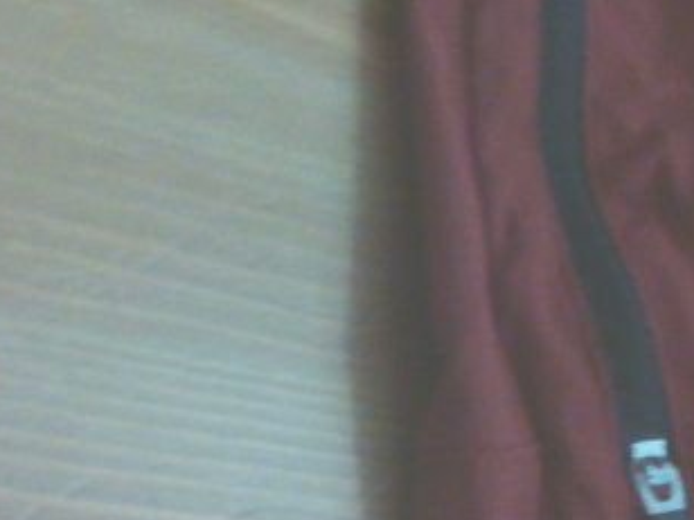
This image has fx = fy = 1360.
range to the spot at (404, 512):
20.0 centimetres
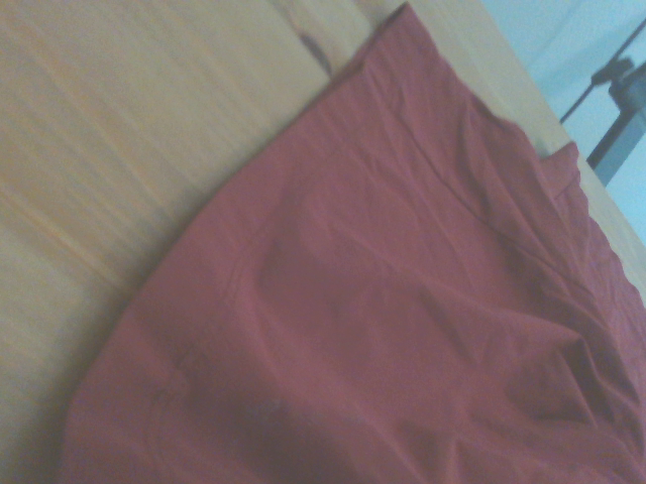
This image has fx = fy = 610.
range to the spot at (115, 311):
15.0 centimetres
